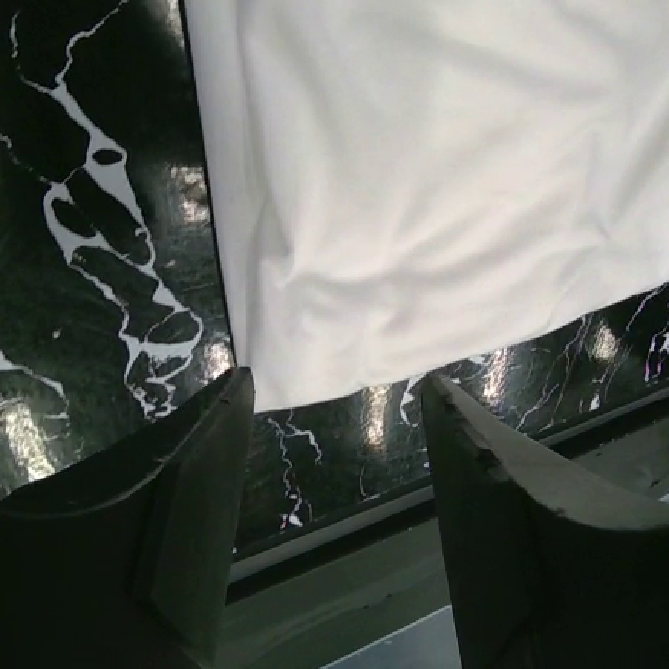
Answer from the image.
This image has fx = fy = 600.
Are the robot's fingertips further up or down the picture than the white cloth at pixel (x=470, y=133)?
down
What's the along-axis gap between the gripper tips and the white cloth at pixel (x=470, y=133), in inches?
3.1 in
